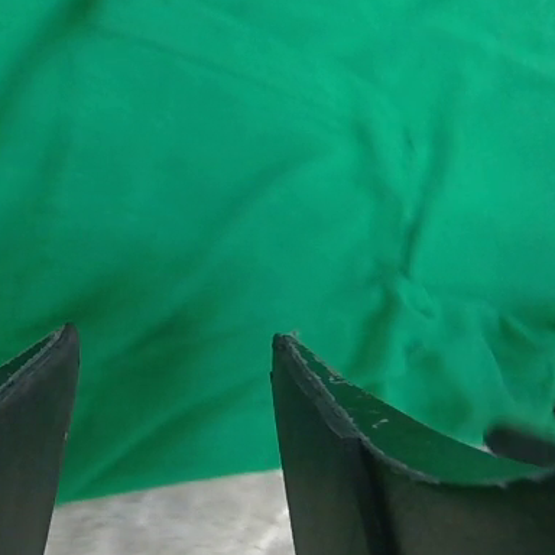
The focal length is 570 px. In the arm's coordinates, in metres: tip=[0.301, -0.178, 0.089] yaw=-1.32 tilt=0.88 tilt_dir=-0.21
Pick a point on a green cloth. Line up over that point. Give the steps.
Green cloth: at (214, 156)
Where the gripper would land: (89, 303)
Gap right in the picture ≈ 0.053 m
Gap up in the picture ≈ 0.057 m
Picture right, in the arm's axes = (cos(yaw), sin(yaw)) = (cos(-1.32), sin(-1.32)) = (0.248, -0.969)
Picture up, in the arm's axes = (-sin(yaw), cos(yaw)) = (0.969, 0.248)
Move = gap right * picture right + gap up * picture up = 0.053 * (0.248, -0.969) + 0.057 * (0.969, 0.248) = (0.068, -0.037) m
Target = tip + move = (0.301, -0.178) + (0.068, -0.037) = (0.369, -0.215) m
Distance to move = sqrt(0.068^2 + (-0.037)^2) = 0.077 m
Lined up before the move (within 0.02 m)? 0.077 >= 0.02, so no
